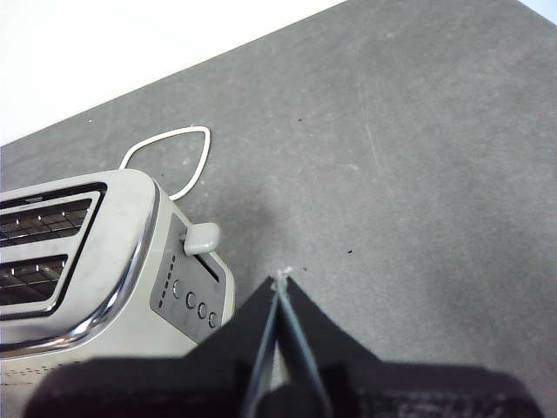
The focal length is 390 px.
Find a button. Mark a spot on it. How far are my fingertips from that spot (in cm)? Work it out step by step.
Where the fingertips would meet: at (285, 283), depth ≈ 13.4 cm
Button: at (202, 238), depth ≈ 32.1 cm
Forward = object depth - fingertip depth = 32.1 - 13.4 = 18.7 cm
Right of the fingertips ≈ -6.8 cm
Down from the fingertips ≈ -0.1 cm
Straight-line distance = sqrt(forward^2 + right^2 + down^2) = sqrt(18.7^2 + (-6.8)^2 + (-0.1)^2) = 19.9 cm
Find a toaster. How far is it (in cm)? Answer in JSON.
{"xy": [79, 262], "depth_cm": 27.2}
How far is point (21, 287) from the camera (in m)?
0.328
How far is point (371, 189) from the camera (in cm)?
46.2
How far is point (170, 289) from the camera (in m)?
0.294
